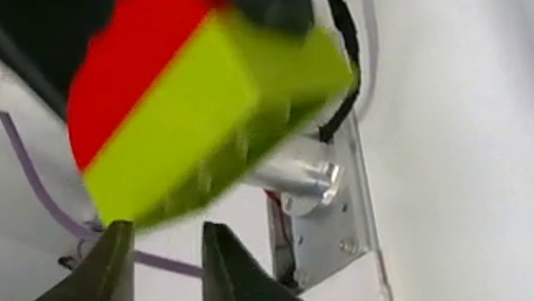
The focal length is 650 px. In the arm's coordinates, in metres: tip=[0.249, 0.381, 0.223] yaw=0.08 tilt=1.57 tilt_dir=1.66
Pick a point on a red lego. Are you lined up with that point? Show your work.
Red lego: pixel (127, 60)
Going straight down, the gripper lands: right of the image
Error right in the image ≈ 0.025 m (measured in the arm's xy plane; from this camera angle, the point appears left of the landing spot)
Error up in the image ≈ 0.025 m
Image right, in the arm's axes = (cos(yaw), sin(yaw)) = (cos(0.08), sin(0.08)) = (0.997, 0.080)
Image up, in the arm's axes = (-sin(yaw), cos(yaw)) = (-0.080, 0.997)
Move = error right × image right + error up × image up = 0.025 × (0.997, 0.080) + 0.025 × (-0.080, 0.997) = (0.023, 0.027) m
Target = tip + move = (0.249, 0.381) + (0.023, 0.027) = (0.272, 0.408) m
Distance to move = √(0.023² + 0.027²) = 0.035 m
Lined up (within 0.02 m)? 0.035 ≥ 0.02, so no
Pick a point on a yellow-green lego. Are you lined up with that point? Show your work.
Yellow-green lego: pixel (209, 117)
Going straight down, the gripper lands: right of the image
Error right in the image ≈ 0.037 m (measured in the arm's xy plane; from this camera angle, the point appears left of the landing spot)
Error up in the image ≈ 0.003 m
Image right, in the arm's axes = (cos(yaw), sin(yaw)) = (cos(0.08), sin(0.08)) = (0.997, 0.080)
Image up, in the arm's axes = (-sin(yaw), cos(yaw)) = (-0.080, 0.997)
Move = error right × image right + error up × image up = 0.037 × (0.997, 0.080) + 0.003 × (-0.080, 0.997) = (0.037, 0.006) m
Target = tip + move = (0.249, 0.381) + (0.037, 0.006) = (0.286, 0.387) m
Distance to move = √(0.037² + 0.006²) = 0.037 m
Lined up (within 0.02 m)? 0.037 ≥ 0.02, so no
